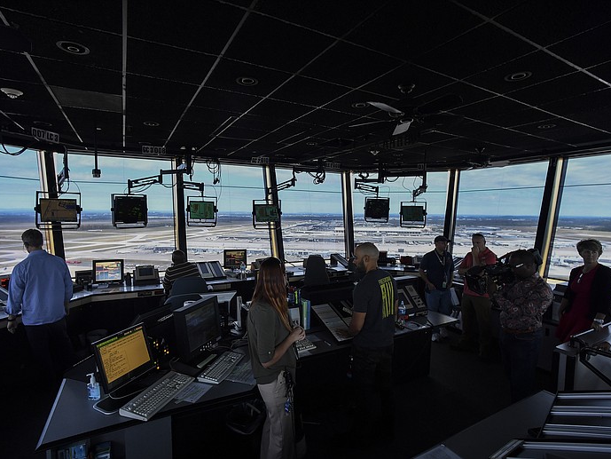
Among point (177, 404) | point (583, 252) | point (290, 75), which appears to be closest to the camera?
point (177, 404)

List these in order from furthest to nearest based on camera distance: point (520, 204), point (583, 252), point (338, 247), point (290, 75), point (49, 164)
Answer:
point (338, 247)
point (520, 204)
point (49, 164)
point (583, 252)
point (290, 75)

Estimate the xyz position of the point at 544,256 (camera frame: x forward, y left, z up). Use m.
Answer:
(6.73, -4.68, -0.52)

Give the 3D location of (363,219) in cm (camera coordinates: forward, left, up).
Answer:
(878, -150, 26)

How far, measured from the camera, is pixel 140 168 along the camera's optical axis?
633 cm

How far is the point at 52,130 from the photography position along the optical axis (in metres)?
4.75

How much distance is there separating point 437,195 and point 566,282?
334cm

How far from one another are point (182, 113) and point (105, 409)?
10.9 feet

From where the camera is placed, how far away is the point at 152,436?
1966 millimetres

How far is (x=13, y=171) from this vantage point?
504 cm

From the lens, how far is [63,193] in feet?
15.3

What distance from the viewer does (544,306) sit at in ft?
9.94

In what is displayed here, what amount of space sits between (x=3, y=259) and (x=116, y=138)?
101 inches

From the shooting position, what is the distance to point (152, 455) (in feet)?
6.47

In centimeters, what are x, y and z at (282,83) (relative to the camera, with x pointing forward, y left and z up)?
(316, 22, 139)

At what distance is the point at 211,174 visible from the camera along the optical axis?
724cm

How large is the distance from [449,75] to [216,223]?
4842mm

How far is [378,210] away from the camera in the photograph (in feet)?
25.5

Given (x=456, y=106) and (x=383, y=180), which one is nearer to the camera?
(x=456, y=106)

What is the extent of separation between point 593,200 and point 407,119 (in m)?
5.04

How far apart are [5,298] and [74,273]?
137cm

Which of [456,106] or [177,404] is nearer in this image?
[177,404]

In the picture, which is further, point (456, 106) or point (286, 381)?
point (456, 106)
